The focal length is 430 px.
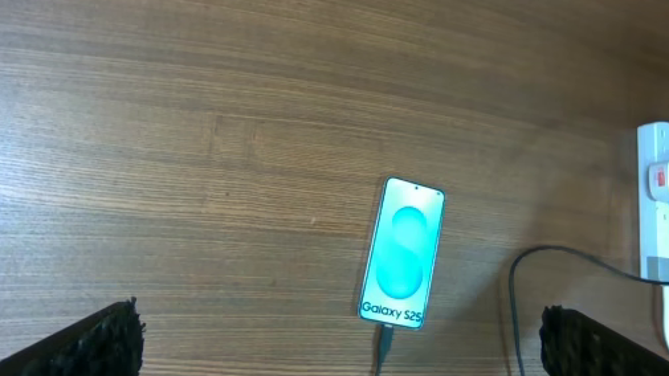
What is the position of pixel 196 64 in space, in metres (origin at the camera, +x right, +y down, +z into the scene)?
(-0.133, -0.120, 0.416)

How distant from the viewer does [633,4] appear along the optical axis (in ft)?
1.911

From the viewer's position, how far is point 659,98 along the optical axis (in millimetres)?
573

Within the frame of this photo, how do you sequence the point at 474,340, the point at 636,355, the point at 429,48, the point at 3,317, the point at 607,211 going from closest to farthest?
the point at 636,355, the point at 3,317, the point at 474,340, the point at 429,48, the point at 607,211

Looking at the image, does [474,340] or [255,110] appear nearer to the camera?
[255,110]

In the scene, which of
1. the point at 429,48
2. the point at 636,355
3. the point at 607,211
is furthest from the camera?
the point at 607,211

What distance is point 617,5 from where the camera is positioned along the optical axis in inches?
22.60

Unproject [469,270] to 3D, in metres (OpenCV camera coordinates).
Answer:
(0.147, 0.090, 0.464)

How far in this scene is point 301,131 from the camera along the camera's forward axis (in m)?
0.435

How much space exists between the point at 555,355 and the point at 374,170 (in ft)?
1.179

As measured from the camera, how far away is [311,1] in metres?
0.455

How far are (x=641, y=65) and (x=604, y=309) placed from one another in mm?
340

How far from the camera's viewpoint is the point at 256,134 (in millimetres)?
423

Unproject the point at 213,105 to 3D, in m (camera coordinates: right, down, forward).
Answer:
(-0.116, -0.080, 0.416)

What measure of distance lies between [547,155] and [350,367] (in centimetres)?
33.7

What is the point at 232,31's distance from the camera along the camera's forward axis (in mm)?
429

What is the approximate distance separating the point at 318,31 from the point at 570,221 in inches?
14.58

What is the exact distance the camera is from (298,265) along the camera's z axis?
41.8cm

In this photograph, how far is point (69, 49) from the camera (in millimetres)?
390

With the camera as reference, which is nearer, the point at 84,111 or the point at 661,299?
the point at 84,111

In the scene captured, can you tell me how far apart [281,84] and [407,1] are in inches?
7.18

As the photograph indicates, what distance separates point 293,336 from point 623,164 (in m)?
0.468
